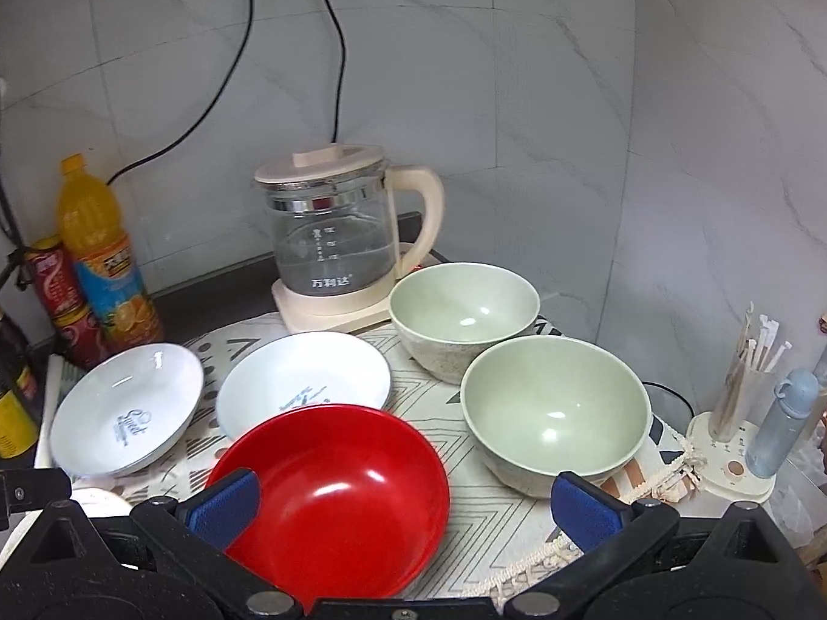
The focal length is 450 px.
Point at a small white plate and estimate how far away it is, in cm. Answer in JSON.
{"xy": [315, 367], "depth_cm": 48.5}
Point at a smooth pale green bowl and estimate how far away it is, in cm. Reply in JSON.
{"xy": [450, 310], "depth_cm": 51.6}
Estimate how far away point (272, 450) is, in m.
0.33
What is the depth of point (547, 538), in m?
0.33
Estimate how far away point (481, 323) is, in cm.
51.1
